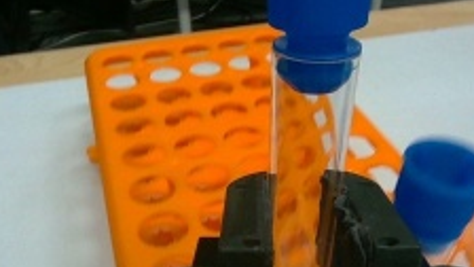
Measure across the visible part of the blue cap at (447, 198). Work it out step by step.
Physical size ~ 1.5 cm
Edge pixels: (402, 172), (473, 214)
Size in pixels = sqrt((473 - 402)**2 + (214 - 172)**2) = 82 px
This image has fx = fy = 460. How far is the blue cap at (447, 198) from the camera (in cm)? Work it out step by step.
Distance = focal length * physical size / size in pixels = 460 * 1.5 / 82 = 8.4 cm
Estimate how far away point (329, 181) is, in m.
0.076
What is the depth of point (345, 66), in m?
0.065
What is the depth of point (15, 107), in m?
0.313
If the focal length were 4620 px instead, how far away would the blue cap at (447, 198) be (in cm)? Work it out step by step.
Distance = focal length * physical size / size in pixels = 4620 * 1.5 / 82 = 84.5 cm
